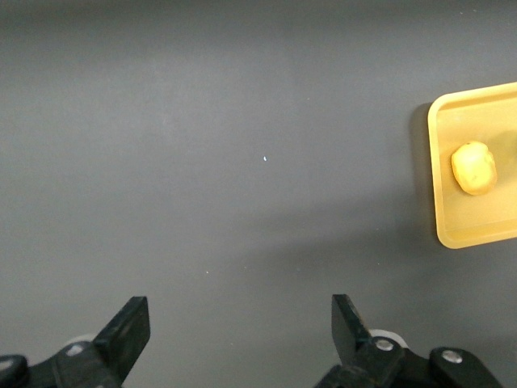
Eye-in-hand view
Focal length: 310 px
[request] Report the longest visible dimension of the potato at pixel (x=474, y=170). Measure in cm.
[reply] 8.9
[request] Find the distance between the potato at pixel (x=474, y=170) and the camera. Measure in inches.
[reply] 19.9
